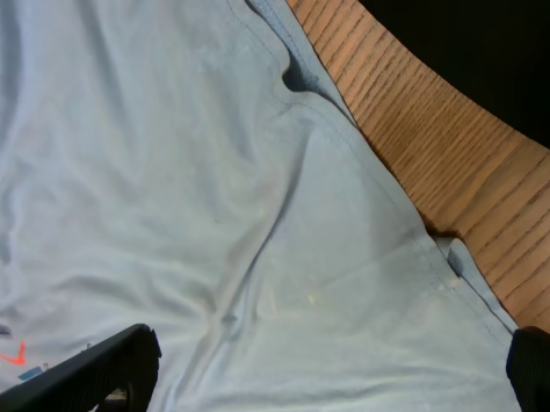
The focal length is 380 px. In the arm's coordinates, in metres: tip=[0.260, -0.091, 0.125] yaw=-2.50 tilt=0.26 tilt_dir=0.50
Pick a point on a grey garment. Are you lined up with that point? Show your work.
Grey garment: pixel (188, 204)
Where the gripper would land: (394, 182)
Error right in the picture ≈ -0.139 m
Error up in the picture ≈ -0.029 m
Picture right, in the arm's axes = (cos(yaw), sin(yaw)) = (cos(-2.50), sin(-2.50)) = (-0.801, -0.598)
Picture up, in the arm's axes = (-sin(yaw), cos(yaw)) = (0.598, -0.801)
Move = error right * picture right + error up * picture up = -0.139 * (-0.801, -0.598) + (-0.029) * (0.598, -0.801) = (0.094, 0.106) m
Goal = tip + move = (0.260, -0.091) + (0.094, 0.106) = (0.354, 0.015) m
Distance to move = sqrt(0.094^2 + 0.106^2) = 0.142 m
Lined up (within 0.02 m)? 0.142 >= 0.02, so no
